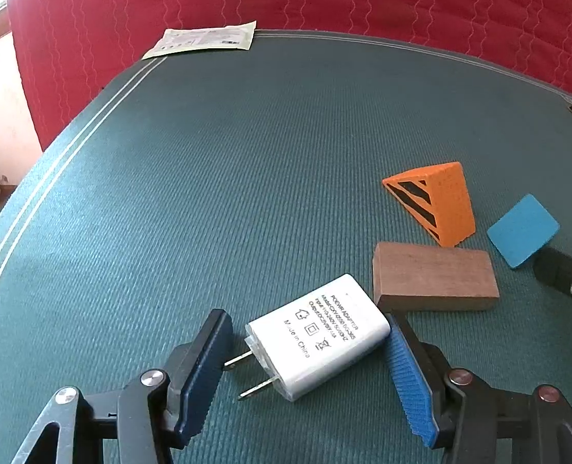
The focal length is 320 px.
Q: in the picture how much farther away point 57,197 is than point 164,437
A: 12.0 centimeters
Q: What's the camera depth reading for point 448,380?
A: 7.0 centimeters
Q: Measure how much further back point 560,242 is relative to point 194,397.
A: 7.9 centimeters
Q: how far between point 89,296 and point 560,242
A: 28.2 centimeters
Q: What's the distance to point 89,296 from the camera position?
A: 13.4 centimeters
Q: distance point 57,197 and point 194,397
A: 18.6 centimeters
